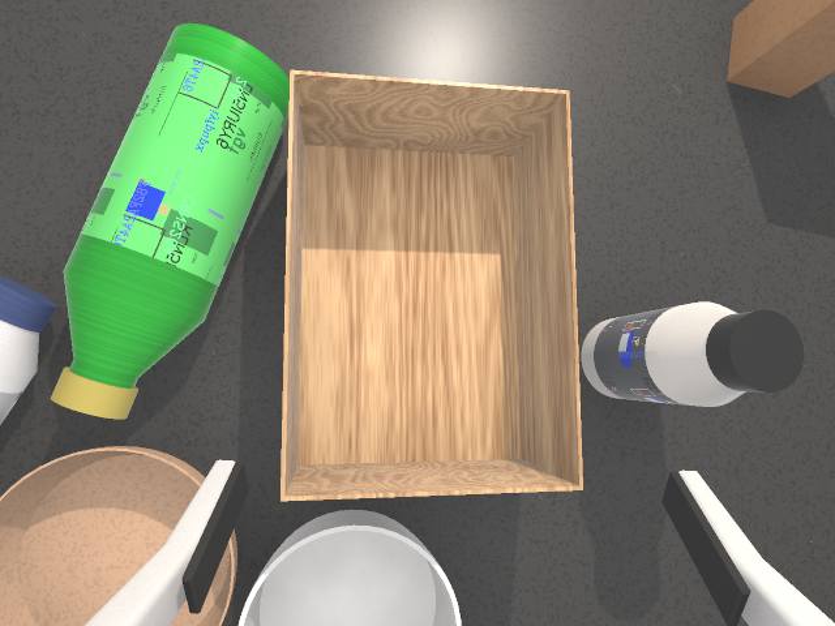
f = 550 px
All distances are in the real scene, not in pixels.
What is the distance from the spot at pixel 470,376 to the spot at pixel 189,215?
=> 15.5 centimetres
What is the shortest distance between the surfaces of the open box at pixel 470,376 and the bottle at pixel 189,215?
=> 0.5 centimetres
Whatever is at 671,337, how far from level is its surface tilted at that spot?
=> 67 degrees
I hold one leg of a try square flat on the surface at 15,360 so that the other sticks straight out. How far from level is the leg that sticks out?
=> 22 degrees
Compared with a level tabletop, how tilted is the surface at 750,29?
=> 90 degrees
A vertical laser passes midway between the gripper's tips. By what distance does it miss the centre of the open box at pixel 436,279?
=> 6.4 centimetres
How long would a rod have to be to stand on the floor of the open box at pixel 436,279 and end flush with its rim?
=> 7.0 centimetres
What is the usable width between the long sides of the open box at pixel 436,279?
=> 11.5 centimetres
